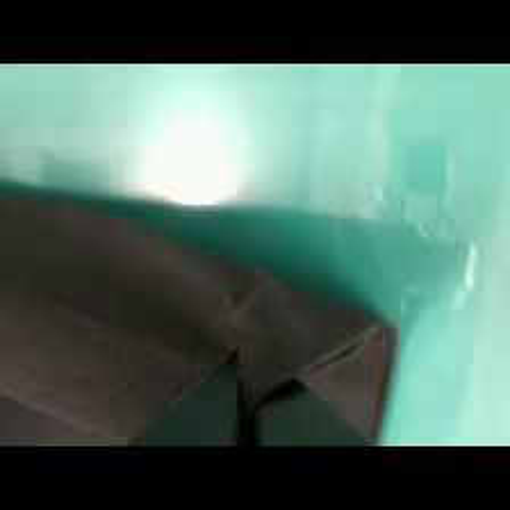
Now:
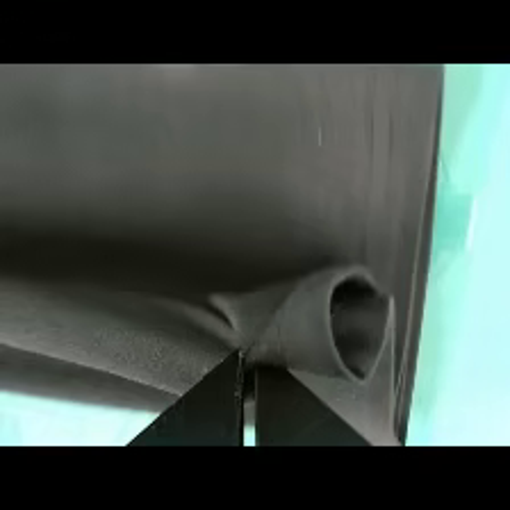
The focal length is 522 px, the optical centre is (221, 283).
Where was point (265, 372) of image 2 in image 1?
on the gripper
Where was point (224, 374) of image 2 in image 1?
on the gripper
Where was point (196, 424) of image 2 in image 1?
on the gripper
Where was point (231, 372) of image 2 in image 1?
on the gripper
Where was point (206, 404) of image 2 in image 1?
on the gripper
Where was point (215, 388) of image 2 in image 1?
on the gripper
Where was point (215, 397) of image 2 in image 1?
on the gripper
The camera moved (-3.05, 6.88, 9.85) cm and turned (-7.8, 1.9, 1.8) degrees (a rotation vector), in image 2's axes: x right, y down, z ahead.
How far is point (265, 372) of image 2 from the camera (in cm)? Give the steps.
Same point in image 1: it moves with the camera, so can't triangulate
Estimated depth ≈ 14.5 cm
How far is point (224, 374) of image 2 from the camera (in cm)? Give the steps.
Same point in image 1: it moves with the camera, so can't triangulate
Estimated depth ≈ 14.2 cm
